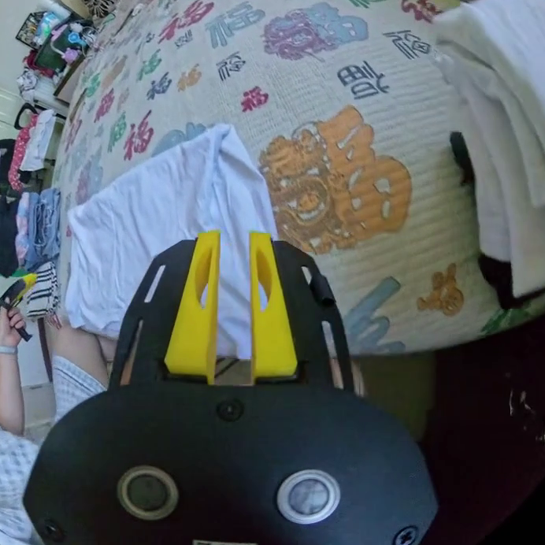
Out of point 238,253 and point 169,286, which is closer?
point 169,286

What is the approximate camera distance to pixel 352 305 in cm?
19.8

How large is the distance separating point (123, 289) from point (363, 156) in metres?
0.383

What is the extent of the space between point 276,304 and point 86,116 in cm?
83.1

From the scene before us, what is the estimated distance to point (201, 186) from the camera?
0.797 feet

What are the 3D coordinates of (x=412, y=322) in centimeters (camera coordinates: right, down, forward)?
(13.1, 5.0, 18.7)

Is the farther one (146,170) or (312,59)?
(146,170)

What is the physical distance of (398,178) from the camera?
179mm

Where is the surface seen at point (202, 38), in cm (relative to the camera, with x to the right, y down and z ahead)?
(-11.2, -43.1, 24.5)

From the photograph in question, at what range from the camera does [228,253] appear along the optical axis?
0.238 metres

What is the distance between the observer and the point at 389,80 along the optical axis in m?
0.169

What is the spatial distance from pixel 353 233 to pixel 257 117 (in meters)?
0.174

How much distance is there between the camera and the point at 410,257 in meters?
0.181

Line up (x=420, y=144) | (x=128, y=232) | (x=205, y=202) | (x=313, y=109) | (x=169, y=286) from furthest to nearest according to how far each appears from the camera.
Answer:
1. (x=128, y=232)
2. (x=205, y=202)
3. (x=313, y=109)
4. (x=420, y=144)
5. (x=169, y=286)

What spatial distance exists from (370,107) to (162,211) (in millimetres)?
290

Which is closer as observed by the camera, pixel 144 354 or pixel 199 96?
pixel 144 354

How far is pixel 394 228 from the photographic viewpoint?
0.183 m

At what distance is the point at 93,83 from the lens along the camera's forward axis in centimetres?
43.0

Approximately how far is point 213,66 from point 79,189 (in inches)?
17.76

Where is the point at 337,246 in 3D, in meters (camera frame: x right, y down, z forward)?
(0.060, -0.022, 0.200)

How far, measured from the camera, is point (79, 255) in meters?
0.361

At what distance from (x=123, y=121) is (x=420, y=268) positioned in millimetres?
561

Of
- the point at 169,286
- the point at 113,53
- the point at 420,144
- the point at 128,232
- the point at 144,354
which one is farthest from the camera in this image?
the point at 113,53
